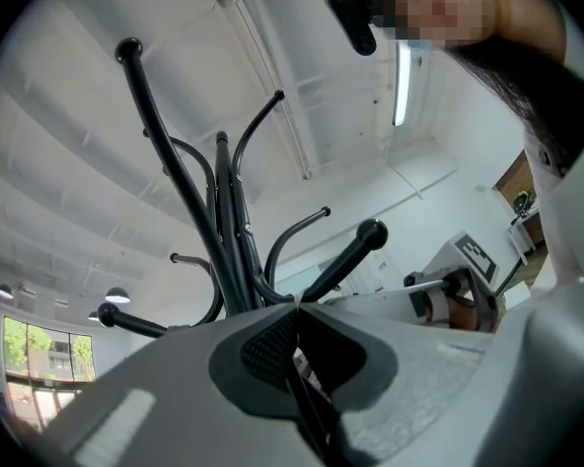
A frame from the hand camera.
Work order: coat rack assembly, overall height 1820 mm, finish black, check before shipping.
Calculate the distance from the surface at (285, 193) to the ball-ended hook located at (372, 232).
Around 2.90 m, point to point.
What distance separates the surface at (202, 122) from the camera?
That's 1.51 m.
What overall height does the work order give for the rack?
The work order lists an overall height of 1820 mm.
Does the ball-ended hook located at (372, 232) lie farther from the camera than the surface at (285, 193)? Answer yes or no.
No.
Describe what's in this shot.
A low wide-angle view of a black rack with curved, ball-tipped arms rising behind a pale surface in a bright white room, with a person's arm at the upper right and some equipment with a checkered marker on the right.
Any idea how far the surface at (273, 230) is from the surface at (381, 242)?
About 2.60 m apart.
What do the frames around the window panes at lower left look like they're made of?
Probably dark painted metal.
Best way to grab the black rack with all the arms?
Grip the central upright, not the arms.
